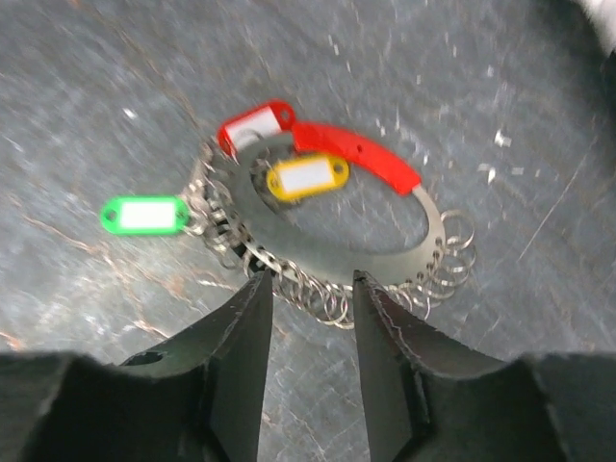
To start with the leftmost of the two items in the image, which should the arm pick up, the yellow-tagged key at (302, 177) or the green-tagged key at (136, 216)?
=> the green-tagged key
Excluding the object nearer the left edge of the view, which one remains, the yellow-tagged key at (302, 177) or the green-tagged key at (136, 216)?
=> the yellow-tagged key
